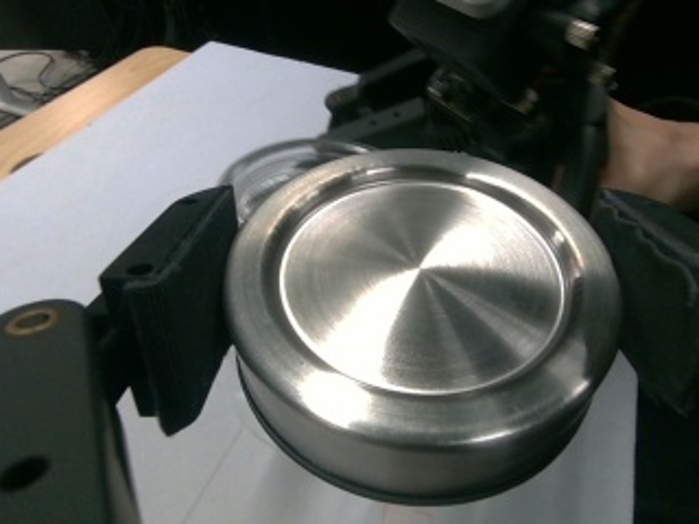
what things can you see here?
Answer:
round metal lid, clear round container, black gripper fingers, another robot arm, white board, someone's arm
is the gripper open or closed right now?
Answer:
it's open wide, with its fingers on either side of a round metal object.
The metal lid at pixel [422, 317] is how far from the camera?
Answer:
About 3.2 inches.
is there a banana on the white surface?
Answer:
no, there isn't
